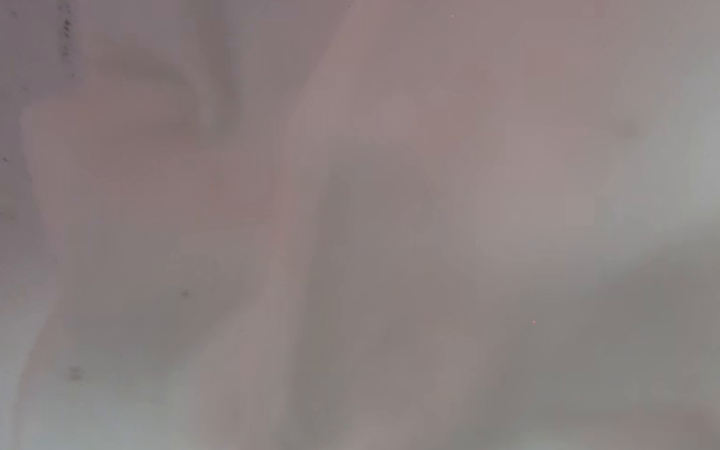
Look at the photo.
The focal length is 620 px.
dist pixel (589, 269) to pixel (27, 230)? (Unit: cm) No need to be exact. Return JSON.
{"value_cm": 13}

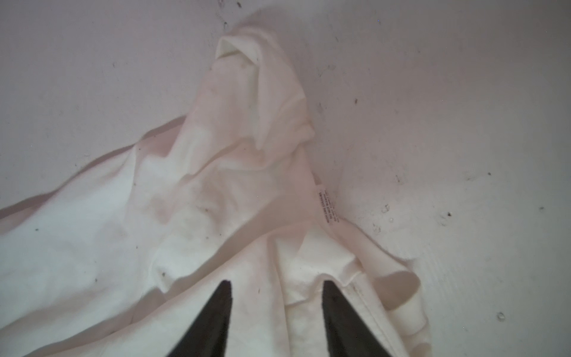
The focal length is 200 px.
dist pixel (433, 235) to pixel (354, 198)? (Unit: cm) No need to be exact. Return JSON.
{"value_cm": 6}

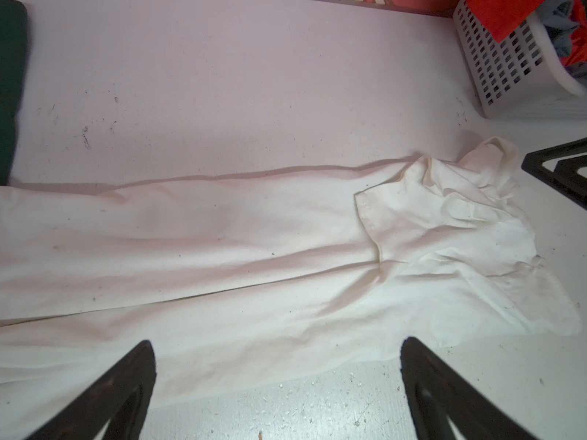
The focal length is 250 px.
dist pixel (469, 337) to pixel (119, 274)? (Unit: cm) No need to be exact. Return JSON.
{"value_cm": 38}

